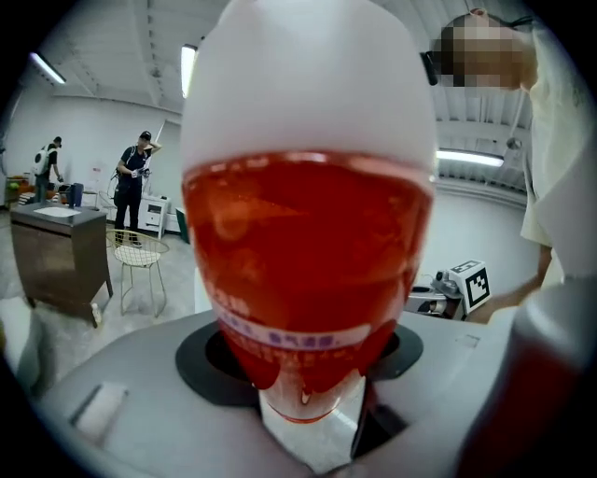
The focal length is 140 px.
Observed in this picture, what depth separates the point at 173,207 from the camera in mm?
2468

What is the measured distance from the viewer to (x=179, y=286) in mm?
1251

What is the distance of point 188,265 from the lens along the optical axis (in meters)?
1.71

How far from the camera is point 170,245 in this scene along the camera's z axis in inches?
79.33

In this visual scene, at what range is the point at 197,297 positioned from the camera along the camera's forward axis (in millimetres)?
585

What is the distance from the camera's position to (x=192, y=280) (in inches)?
57.20

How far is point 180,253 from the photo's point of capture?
191.0 cm
